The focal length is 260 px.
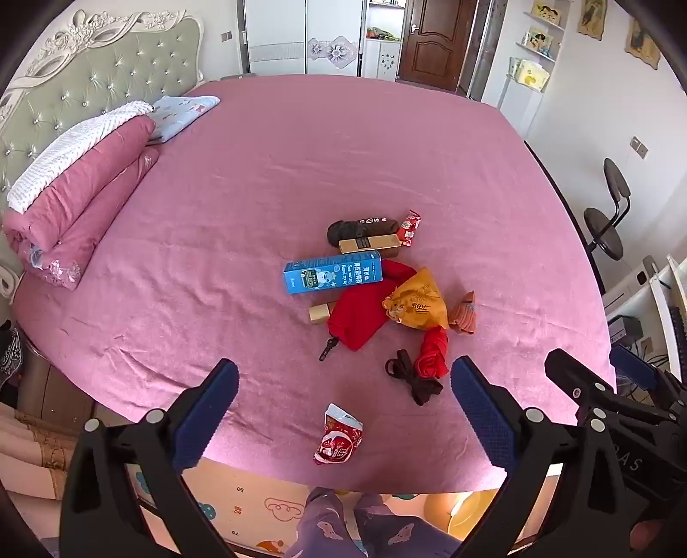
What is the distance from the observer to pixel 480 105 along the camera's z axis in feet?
4.104

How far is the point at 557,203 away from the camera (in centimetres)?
74.9

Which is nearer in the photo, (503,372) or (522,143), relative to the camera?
(503,372)

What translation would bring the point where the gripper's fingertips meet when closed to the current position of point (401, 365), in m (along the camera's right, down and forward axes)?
(0.093, 0.093, 0.280)

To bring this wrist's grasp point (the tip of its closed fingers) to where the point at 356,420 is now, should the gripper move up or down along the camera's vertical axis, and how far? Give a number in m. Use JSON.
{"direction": "down", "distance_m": 0.161}

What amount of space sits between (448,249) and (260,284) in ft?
1.391

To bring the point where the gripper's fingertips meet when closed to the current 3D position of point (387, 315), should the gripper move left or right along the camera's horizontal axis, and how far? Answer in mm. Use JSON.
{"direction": "right", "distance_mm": 73}

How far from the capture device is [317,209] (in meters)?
0.628

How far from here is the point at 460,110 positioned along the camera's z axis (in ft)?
3.651

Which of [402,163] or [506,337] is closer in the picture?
[506,337]

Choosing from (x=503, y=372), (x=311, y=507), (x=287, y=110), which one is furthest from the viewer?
(x=287, y=110)

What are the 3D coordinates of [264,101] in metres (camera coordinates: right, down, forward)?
(-0.394, -0.915, 1.026)

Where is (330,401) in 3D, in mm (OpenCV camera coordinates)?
(-23, 186, 399)

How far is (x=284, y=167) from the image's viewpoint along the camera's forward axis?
2.357 feet

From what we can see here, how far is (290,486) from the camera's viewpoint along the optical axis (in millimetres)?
686

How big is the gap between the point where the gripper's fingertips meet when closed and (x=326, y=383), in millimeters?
313

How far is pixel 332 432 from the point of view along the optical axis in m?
0.335

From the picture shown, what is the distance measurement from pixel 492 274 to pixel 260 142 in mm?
839

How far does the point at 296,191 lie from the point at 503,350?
2.043 feet

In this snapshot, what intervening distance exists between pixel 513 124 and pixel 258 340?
3228mm

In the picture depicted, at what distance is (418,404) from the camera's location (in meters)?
0.393

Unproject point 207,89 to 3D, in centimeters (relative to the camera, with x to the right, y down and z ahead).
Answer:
(-90.6, -129.6, 120.1)

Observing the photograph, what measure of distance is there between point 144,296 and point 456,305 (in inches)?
27.18

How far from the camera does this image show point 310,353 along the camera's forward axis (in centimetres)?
44.4

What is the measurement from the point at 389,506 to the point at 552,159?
2.907 metres

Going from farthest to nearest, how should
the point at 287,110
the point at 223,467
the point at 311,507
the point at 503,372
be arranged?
the point at 287,110
the point at 223,467
the point at 311,507
the point at 503,372
